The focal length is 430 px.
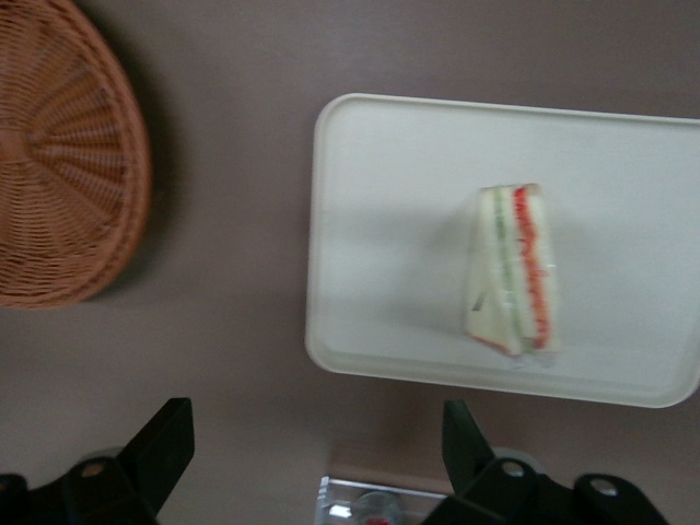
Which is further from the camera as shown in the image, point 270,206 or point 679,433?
point 679,433

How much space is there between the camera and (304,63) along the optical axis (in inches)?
13.83

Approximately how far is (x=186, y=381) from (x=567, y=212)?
1.379 feet

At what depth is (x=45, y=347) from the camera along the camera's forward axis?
1.544 feet

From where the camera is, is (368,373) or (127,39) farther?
(368,373)

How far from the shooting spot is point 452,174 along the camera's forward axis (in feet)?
1.203

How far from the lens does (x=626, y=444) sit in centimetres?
43.6

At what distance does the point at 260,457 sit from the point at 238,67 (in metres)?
0.412

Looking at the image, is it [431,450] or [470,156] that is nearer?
[470,156]

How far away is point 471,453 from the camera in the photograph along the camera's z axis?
0.113m

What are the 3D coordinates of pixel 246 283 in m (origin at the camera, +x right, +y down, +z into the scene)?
(-0.106, 0.015, 0.421)

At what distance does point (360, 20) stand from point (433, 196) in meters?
0.154

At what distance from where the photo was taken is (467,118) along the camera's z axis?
0.351 meters

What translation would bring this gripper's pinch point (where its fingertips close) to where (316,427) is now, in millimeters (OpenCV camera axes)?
(-28, 123, 305)

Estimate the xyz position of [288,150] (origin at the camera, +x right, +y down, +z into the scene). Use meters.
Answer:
(-0.057, -0.104, 0.375)

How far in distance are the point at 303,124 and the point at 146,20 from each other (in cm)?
15.4

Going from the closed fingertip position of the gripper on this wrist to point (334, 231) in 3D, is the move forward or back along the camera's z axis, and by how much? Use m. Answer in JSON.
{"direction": "forward", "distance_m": 0.230}

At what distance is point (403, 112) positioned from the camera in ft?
1.163

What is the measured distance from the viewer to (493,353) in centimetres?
41.8

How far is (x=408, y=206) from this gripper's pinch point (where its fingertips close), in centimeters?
24.9

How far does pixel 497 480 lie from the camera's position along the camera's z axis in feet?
0.326

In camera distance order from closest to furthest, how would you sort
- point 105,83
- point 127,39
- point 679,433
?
point 105,83 → point 127,39 → point 679,433

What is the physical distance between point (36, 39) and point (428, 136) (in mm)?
337

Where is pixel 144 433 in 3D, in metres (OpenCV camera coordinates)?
(-0.060, 0.048, 0.121)

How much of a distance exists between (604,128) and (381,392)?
1.041 feet

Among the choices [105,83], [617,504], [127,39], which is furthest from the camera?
[127,39]

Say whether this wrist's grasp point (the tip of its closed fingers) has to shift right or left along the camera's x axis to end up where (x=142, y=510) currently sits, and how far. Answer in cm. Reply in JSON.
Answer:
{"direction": "left", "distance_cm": 3.0}
